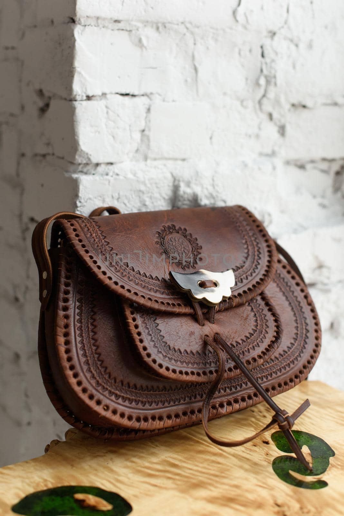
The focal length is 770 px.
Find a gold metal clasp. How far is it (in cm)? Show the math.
Location: (202, 283)
Edge pixels: (172, 282), (233, 286)
Span in the image = sqrt((233 - 172)^2 + (286 - 282)^2) = 61 px
Physical span: about 5.6 cm
Distance = focal length * physical span / span in the image = 770 * 5.6 / 61 = 70.7 cm
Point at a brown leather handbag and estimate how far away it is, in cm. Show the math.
Location: (170, 321)
Edge pixels: (43, 305), (319, 338)
Span in the image = sqrt((319 - 43)^2 + (338 - 305)^2) = 278 px
Physical span: about 24.9 cm
Distance = focal length * physical span / span in the image = 770 * 24.9 / 278 = 69.0 cm
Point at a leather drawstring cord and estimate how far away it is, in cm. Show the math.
Location: (276, 418)
Edge pixels: (205, 336), (311, 471)
Span in the image = sqrt((311 - 205)^2 + (471 - 336)^2) = 172 px
Physical span: about 14.9 cm
Distance = focal length * physical span / span in the image = 770 * 14.9 / 172 = 66.7 cm
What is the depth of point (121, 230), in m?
0.71
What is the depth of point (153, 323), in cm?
68.8
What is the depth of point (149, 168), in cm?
82.5
